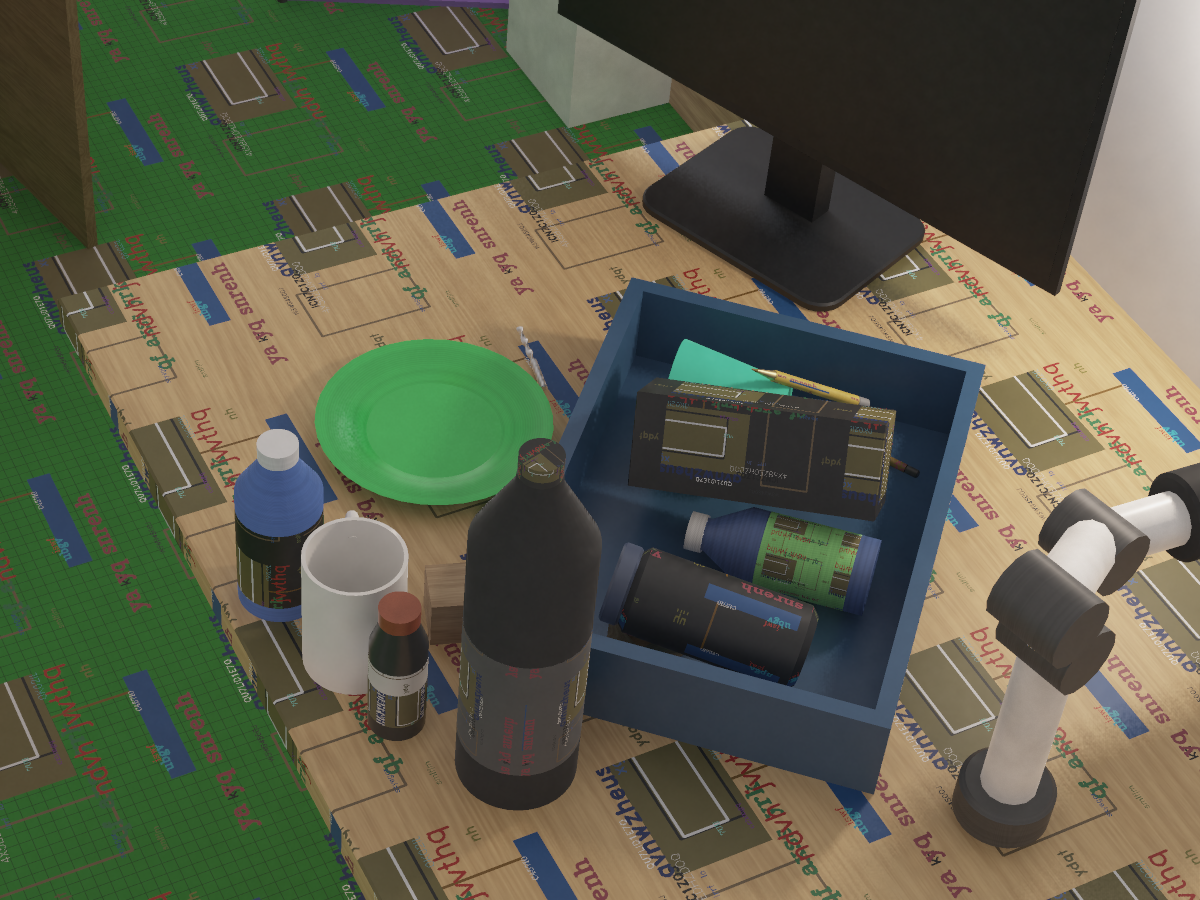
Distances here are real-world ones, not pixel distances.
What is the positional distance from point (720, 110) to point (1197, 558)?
1598 mm

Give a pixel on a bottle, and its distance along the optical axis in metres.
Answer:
(397, 669), 1.697 metres

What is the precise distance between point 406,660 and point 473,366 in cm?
39.5

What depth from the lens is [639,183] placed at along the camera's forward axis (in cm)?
223.2

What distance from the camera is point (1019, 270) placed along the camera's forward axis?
2043 millimetres

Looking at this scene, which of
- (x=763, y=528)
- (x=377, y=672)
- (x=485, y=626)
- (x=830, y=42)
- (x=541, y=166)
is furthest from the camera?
(x=541, y=166)

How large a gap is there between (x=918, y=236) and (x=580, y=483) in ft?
1.474

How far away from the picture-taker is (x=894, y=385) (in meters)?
2.003

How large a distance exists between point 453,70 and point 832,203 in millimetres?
1281

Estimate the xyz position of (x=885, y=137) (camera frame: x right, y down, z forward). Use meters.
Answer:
(0.242, -0.265, 2.067)

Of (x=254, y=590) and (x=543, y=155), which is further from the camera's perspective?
(x=543, y=155)

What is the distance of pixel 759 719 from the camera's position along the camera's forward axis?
1732mm

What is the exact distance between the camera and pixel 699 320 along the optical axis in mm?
2015

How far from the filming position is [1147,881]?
67.58 inches

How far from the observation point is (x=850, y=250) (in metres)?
2.172

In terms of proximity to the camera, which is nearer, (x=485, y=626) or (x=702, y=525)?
(x=485, y=626)

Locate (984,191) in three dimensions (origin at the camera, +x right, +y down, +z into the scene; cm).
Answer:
(32.0, -21.5, 202.3)

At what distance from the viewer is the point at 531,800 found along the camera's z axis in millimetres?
1712
